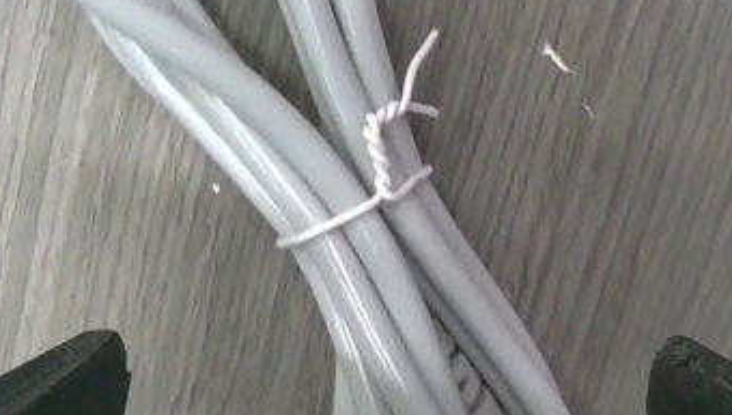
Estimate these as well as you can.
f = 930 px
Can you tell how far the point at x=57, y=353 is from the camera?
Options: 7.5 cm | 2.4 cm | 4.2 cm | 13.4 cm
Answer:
13.4 cm
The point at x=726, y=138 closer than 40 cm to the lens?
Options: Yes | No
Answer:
Yes
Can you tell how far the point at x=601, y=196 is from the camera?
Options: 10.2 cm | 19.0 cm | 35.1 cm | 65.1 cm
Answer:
19.0 cm
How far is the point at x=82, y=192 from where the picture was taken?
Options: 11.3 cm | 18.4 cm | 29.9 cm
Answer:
18.4 cm
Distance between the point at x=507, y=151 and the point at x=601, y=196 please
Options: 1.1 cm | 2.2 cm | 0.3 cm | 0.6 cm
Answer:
2.2 cm
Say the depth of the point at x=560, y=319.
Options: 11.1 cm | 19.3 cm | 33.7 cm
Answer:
19.3 cm
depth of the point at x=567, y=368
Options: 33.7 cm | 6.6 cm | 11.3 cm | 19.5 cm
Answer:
19.5 cm
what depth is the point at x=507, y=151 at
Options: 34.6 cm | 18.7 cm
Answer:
18.7 cm
